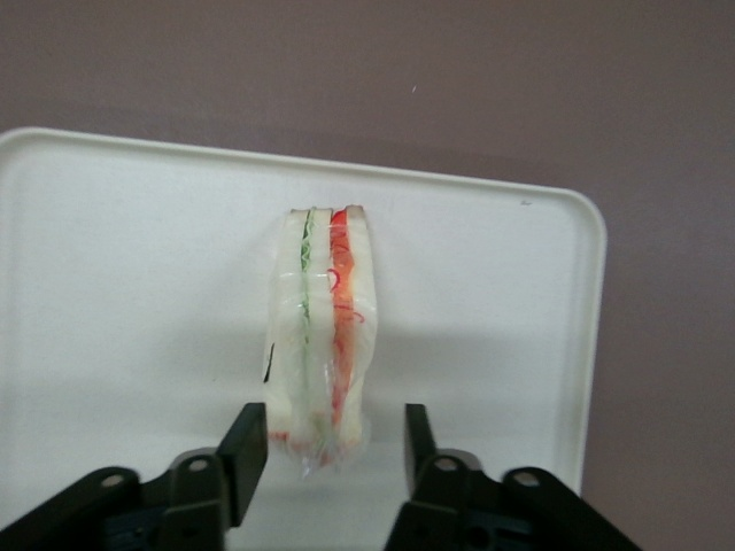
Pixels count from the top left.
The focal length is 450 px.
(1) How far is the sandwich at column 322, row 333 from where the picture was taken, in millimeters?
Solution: 209 mm
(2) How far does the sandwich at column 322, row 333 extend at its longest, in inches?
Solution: 5.6 in
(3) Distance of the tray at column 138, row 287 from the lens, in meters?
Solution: 0.259 m
